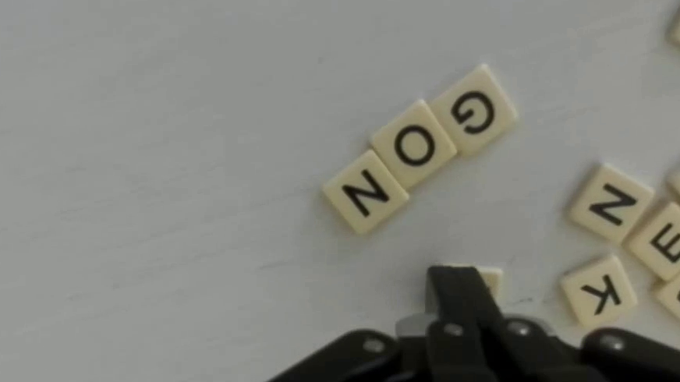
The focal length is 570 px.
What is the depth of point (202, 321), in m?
0.180
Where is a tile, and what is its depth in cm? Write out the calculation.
Pixel: (472, 108)
Opposite edges: (447, 130), (504, 91)
Apparent span = √((504 - 447)² + (130 - 91)²) = 69 px
Real span ≈ 1.9 cm
Depth = focal length × real span / apparent span = 570 × 1.9 / 69 = 15.7 cm
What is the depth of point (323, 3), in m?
0.151
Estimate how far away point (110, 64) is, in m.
0.155
